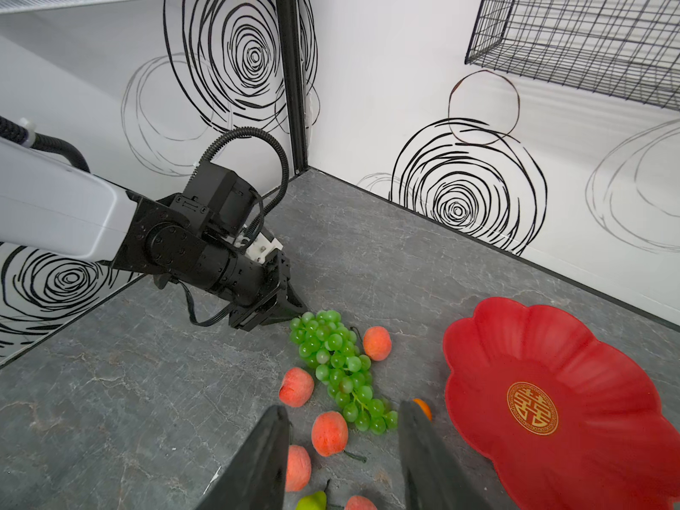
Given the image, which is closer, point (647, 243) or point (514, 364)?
point (514, 364)

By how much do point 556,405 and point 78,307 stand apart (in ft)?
2.49

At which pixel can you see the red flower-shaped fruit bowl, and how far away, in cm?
[582,353], 38.7 cm

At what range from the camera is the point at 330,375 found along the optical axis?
36.5 centimetres

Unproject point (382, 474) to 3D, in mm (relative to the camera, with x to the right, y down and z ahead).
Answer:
(48, 229, 320)

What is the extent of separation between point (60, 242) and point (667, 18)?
0.63 metres

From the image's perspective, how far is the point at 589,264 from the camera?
51.7 centimetres

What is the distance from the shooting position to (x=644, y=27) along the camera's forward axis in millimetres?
341

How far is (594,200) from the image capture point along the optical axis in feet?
1.54

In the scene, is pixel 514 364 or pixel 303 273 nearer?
pixel 514 364

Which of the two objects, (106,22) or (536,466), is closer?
(536,466)

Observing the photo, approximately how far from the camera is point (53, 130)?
1.290 feet

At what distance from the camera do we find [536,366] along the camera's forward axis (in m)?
0.40

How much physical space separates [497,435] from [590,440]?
11.1 cm

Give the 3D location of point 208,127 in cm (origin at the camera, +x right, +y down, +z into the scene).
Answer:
(-26.1, -23.8, 57.0)

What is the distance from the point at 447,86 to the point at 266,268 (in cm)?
44.5

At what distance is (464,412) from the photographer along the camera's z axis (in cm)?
33.6

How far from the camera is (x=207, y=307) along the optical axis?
0.46 m
